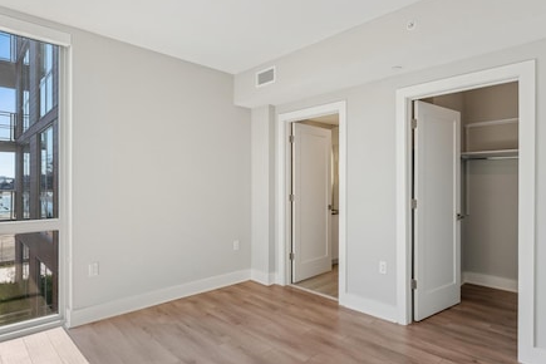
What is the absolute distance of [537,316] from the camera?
8.09 ft

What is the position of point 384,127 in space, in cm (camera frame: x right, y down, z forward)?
(113, -54, 344)

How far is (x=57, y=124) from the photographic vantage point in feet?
10.9

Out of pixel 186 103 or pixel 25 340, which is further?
pixel 186 103

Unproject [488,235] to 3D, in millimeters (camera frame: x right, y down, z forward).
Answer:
(2803, 695, 4362)

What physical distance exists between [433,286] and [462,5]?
2547 mm

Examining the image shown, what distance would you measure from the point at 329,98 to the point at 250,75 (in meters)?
1.04

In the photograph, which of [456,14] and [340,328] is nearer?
[456,14]

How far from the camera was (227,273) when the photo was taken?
177 inches

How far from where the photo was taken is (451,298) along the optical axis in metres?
3.65

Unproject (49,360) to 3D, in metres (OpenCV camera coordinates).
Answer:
(-1.71, 1.37, 2.63)

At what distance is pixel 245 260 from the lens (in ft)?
15.5

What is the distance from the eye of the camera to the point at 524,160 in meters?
2.56

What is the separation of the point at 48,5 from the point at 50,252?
2.15m

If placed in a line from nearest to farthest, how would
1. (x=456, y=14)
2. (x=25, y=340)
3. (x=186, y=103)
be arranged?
1. (x=456, y=14)
2. (x=25, y=340)
3. (x=186, y=103)

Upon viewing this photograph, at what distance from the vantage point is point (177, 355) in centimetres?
270

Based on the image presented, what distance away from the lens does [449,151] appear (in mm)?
3644

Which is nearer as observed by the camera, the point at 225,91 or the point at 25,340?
the point at 25,340

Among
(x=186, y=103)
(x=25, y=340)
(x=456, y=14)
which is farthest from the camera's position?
(x=186, y=103)

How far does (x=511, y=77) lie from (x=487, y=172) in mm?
2143

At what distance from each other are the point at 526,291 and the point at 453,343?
738 millimetres

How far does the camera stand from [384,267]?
341 centimetres

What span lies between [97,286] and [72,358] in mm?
812
